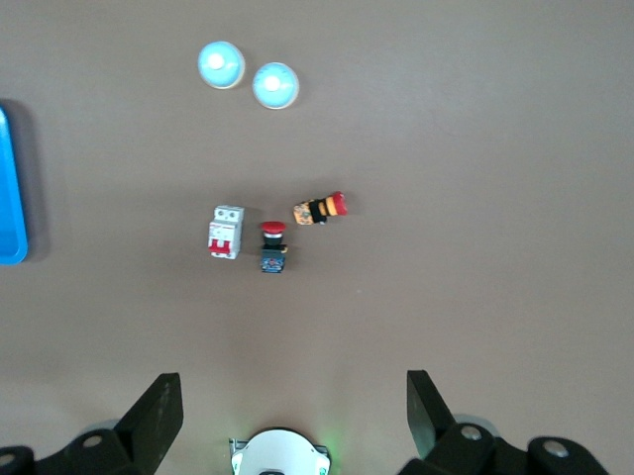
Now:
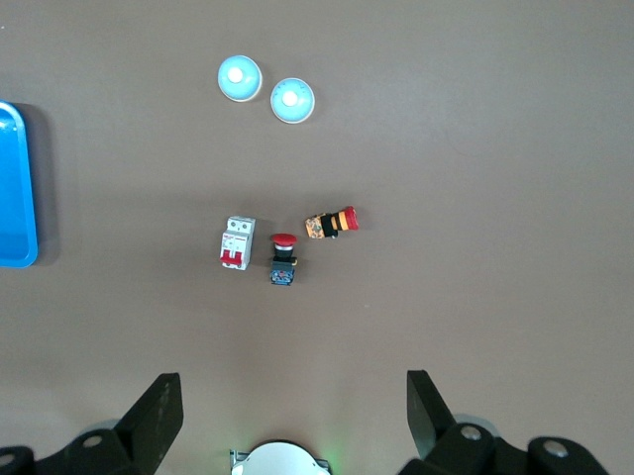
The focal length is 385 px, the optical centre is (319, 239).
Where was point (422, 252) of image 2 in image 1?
[413, 236]
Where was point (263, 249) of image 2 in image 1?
[252, 238]
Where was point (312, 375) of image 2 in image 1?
[307, 362]
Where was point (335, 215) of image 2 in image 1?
[323, 200]
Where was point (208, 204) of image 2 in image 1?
[195, 194]
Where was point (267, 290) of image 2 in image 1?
[258, 278]
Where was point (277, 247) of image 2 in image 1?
[267, 235]
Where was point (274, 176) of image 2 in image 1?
[261, 164]
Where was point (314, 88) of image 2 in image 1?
[297, 72]
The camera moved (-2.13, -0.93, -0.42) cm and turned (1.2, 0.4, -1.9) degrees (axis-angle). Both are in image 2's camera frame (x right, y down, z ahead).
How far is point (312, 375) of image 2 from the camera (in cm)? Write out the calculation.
Same point in image 1: (307, 362)
Lens distortion: small
With the camera's turn undone = (307, 362) rotated by (-1.2, -0.4, 1.9) degrees = (300, 370)
Shift in x = 300 - 312 = -12 px
Pixels from centre = 300 - 319 = -19 px
Depth = (focal length × move right - pixels from centre × move ahead) / shift = (385 × (-2.13) - (-19) × (-0.42)) / (-12) = (-820.05 - 7.98) / (-12) = -828.03 / (-12) = 69.0 cm
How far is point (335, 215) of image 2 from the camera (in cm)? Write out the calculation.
Same point in image 1: (323, 200)
Lens distortion: small
With the camera's turn undone = (323, 200) rotated by (-1.2, -0.4, 1.9) degrees = (321, 208)
Shift in x = 321 - 335 = -14 px
Pixels from centre = 321 - 319 = 2 px
Depth = (focal length × move right - pixels from centre × move ahead) / shift = (385 × (-2.13) - 2 × (-0.42)) / (-14) = (-820.05 - (-0.84)) / (-14) = -819.21 / (-14) = 58.5 cm
